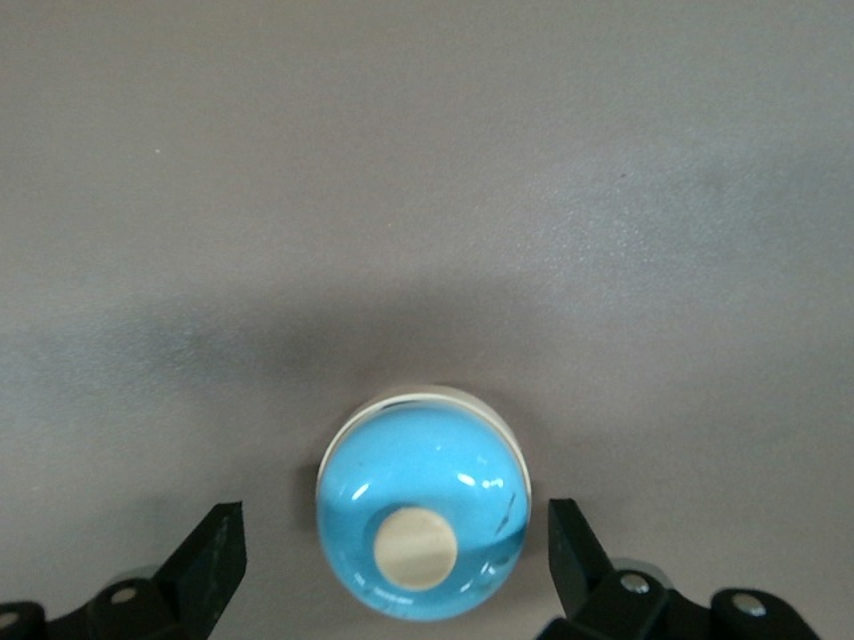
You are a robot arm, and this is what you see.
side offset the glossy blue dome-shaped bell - 0.9cm right
